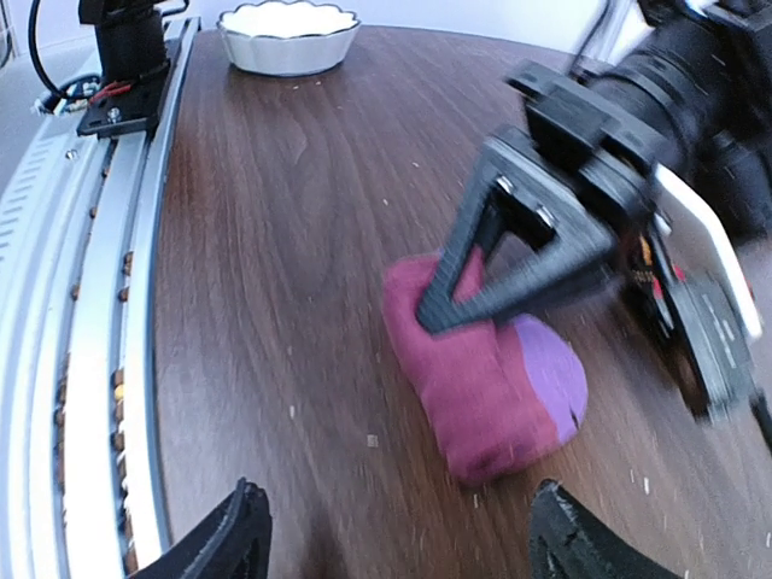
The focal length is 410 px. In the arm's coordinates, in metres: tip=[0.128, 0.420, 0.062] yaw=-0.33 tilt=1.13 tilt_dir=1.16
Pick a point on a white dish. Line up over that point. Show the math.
White dish: at (274, 39)
Where the gripper would land: (376, 528)
Error right in the picture: about -0.099 m
Error up in the picture: about 0.331 m
Picture right, in the arm's axes = (cos(yaw), sin(yaw)) = (cos(-0.33), sin(-0.33)) = (0.946, -0.324)
Picture up, in the arm's axes = (-sin(yaw), cos(yaw)) = (0.324, 0.946)
Move = error right * picture right + error up * picture up = -0.099 * (0.946, -0.324) + 0.331 * (0.324, 0.946) = (0.014, 0.345) m
Target = tip + move = (0.128, 0.420) + (0.014, 0.345) = (0.142, 0.765) m
Length of the move = sqrt(0.014^2 + 0.345^2) = 0.345 m
Lined up already (within 0.02 m)? 0.345 >= 0.02, so no
